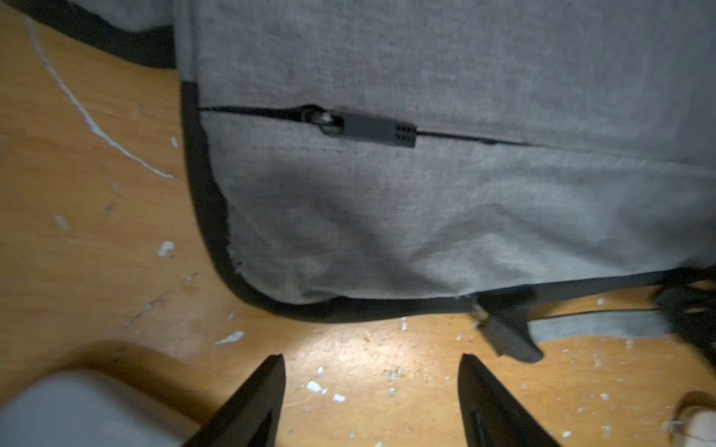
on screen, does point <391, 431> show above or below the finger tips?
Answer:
below
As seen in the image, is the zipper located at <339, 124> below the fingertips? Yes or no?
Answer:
no
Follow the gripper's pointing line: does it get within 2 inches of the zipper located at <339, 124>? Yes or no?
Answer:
no
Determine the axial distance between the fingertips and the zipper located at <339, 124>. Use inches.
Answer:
1.5 inches
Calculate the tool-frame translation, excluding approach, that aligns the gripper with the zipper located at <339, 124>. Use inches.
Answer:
left by 0.3 inches and up by 3.0 inches
